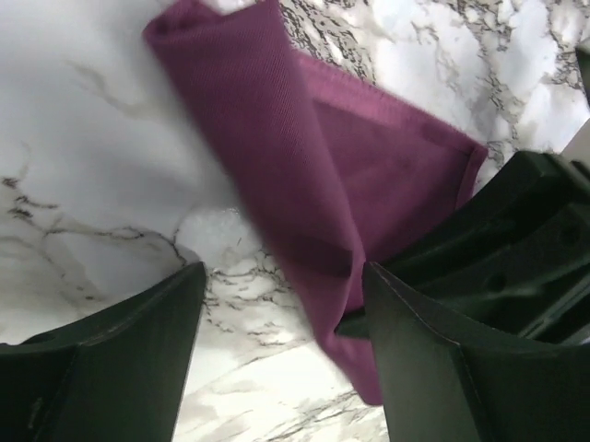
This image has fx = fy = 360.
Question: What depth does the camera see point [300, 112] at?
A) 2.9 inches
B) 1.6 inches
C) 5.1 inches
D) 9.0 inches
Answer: C

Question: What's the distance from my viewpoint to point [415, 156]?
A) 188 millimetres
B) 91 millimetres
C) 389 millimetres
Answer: A

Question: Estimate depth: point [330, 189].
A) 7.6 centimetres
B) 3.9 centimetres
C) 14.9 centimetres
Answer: C

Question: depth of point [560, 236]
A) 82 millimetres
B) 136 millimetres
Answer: B

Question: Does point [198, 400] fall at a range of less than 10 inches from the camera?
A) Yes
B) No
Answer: A

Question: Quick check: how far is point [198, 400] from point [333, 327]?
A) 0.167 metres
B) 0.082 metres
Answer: B

